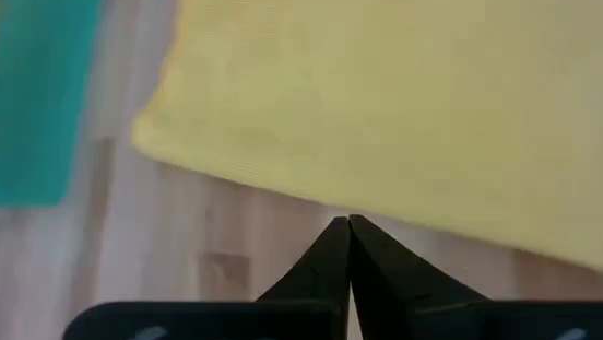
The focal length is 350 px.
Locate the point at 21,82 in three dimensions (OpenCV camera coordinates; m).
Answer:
(-0.210, -0.066, 0.270)

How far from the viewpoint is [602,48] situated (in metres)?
0.141

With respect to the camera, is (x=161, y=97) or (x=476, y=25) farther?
(x=161, y=97)

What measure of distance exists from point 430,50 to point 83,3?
0.975 feet

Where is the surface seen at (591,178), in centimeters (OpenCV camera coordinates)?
(11.4, 0.3, 13.4)

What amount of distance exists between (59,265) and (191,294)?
131 mm

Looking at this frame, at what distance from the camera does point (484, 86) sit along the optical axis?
15.9 cm

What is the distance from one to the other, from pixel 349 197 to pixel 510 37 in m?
0.105

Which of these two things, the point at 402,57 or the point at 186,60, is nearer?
the point at 402,57

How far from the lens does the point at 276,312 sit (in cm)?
3.5

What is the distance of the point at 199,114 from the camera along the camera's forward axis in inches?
9.13

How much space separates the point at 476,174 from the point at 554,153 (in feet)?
0.101

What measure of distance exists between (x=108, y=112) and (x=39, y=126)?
0.053 metres

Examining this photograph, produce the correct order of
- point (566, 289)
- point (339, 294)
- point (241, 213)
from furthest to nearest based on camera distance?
point (241, 213)
point (566, 289)
point (339, 294)

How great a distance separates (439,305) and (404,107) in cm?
13.3

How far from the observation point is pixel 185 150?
0.230 meters

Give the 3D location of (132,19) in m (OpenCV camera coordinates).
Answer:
(-0.139, -0.124, 0.294)

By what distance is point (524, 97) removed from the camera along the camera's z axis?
150mm

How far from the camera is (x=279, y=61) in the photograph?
0.705ft

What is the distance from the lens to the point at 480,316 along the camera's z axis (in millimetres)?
35

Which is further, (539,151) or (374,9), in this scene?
(374,9)

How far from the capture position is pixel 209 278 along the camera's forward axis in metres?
0.205

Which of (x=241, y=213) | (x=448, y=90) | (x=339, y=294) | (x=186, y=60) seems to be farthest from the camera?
(x=186, y=60)
